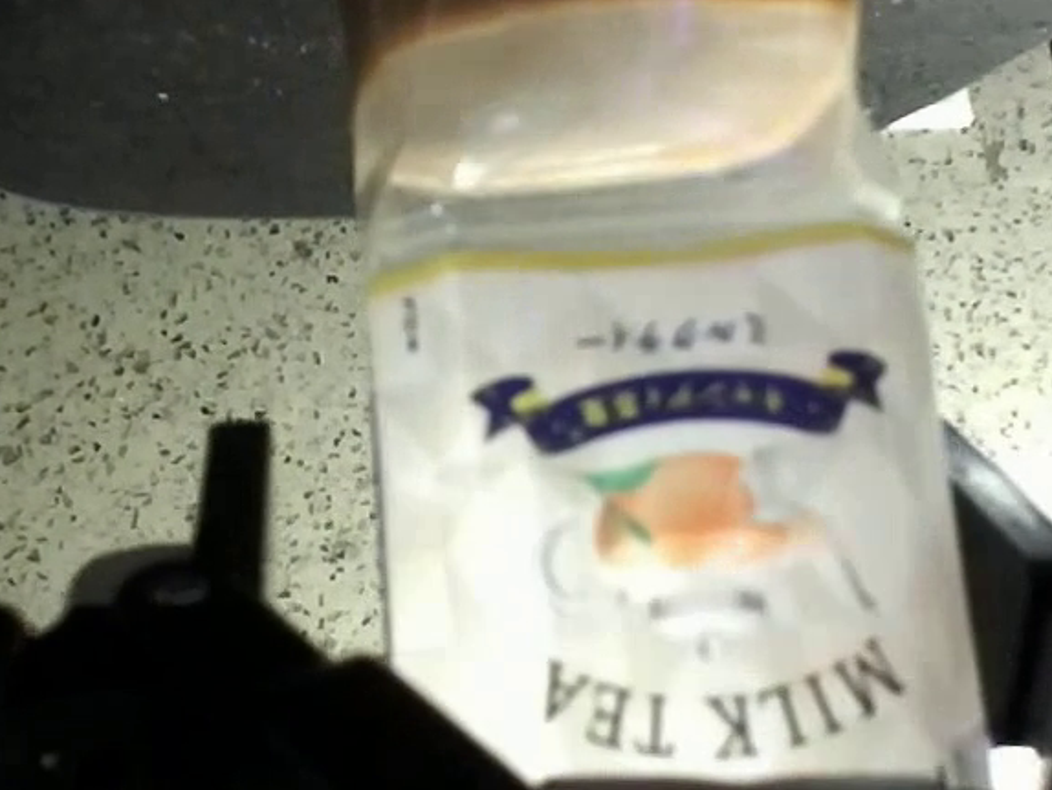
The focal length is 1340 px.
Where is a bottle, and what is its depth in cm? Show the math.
Pixel: (673, 576)
Edges: (371, 263), (900, 222)
Span in the image = √((900 - 371)² + (263 - 222)²) = 531 px
Physical span ≈ 5.3 cm
Depth = focal length × physical span / span in the image = 1340 × 5.3 / 531 = 13.4 cm
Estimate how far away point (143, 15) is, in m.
0.24
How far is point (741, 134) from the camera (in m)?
0.13
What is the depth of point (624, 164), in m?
0.14
